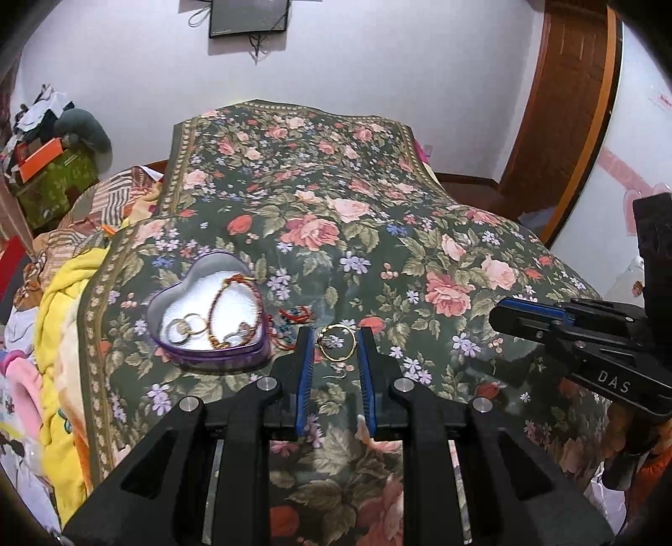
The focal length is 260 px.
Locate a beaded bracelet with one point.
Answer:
(219, 311)

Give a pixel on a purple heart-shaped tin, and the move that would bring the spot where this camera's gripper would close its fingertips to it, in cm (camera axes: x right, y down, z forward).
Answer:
[167, 311], offset (-13.8, -0.2, 4.6)

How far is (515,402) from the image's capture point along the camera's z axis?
0.161 meters

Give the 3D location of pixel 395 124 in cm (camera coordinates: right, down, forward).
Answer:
(20.1, -50.5, 77.5)

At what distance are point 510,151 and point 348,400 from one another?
95.16 inches

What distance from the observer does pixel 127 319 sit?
0.581ft

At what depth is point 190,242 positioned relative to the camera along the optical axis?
25.6cm

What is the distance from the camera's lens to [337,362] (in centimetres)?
19.5

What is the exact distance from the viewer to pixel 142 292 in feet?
0.658

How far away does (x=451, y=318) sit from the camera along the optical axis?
23.6 cm

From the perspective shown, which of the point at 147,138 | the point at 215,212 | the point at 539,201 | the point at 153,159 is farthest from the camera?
the point at 539,201

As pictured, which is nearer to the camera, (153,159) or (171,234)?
(171,234)

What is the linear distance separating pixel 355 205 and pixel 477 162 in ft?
6.918

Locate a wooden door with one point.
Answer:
(558, 117)

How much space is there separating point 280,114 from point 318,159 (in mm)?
285

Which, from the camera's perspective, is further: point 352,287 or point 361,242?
point 361,242

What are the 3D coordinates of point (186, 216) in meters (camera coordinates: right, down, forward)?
(-0.186, -0.067, 0.276)

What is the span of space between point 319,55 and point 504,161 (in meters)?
1.772

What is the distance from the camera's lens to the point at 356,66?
3.712 feet

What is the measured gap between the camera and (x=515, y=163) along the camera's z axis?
1616 millimetres

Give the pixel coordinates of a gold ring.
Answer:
(336, 344)
